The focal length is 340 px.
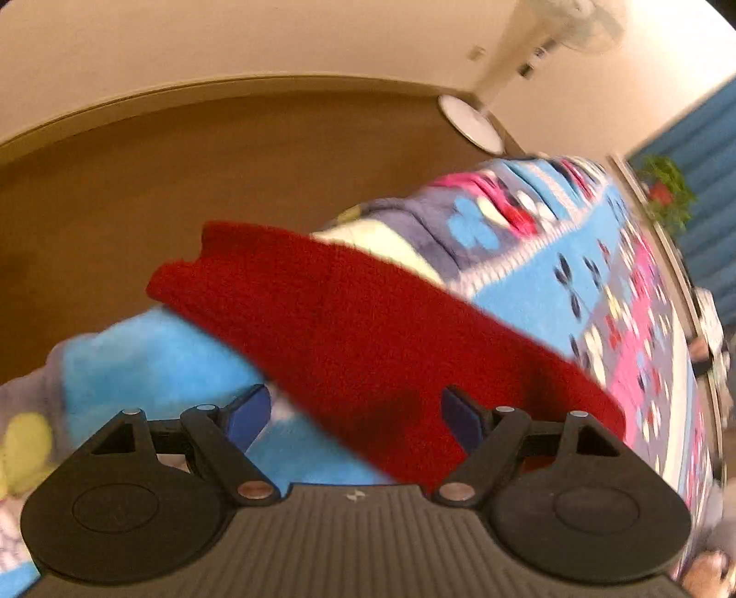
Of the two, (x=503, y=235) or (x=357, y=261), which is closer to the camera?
(x=357, y=261)

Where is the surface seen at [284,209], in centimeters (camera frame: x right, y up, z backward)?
(-18.1, 24.5, -81.1)

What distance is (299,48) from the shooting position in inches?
31.39

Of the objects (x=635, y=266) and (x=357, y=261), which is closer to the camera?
(x=357, y=261)

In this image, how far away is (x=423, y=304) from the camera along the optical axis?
0.191m

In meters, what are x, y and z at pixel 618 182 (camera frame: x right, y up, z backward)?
(1.264, 0.609, -1.216)

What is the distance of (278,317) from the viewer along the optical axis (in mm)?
156

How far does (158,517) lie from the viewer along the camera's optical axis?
0.046 meters

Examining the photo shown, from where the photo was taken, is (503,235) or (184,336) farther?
(503,235)

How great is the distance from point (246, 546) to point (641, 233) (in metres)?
1.345

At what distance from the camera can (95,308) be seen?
53.1 cm

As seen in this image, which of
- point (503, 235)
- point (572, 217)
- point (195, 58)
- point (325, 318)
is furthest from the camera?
point (195, 58)

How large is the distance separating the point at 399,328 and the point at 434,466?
0.249 feet

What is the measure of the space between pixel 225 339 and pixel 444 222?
0.194 metres

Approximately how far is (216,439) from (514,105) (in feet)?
6.078

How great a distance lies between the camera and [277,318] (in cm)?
15.5

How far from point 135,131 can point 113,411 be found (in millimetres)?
879

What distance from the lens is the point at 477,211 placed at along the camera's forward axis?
30.3 centimetres

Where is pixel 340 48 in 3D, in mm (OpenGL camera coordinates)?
(-55, 844, -882)

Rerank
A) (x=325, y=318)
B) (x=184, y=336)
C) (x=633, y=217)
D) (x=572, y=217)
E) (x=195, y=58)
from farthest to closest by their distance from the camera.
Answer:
(x=633, y=217) > (x=195, y=58) > (x=572, y=217) > (x=325, y=318) > (x=184, y=336)

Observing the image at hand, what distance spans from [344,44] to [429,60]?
1.544ft

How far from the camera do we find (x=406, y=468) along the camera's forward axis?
0.519 ft

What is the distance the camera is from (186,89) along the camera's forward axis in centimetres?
70.0
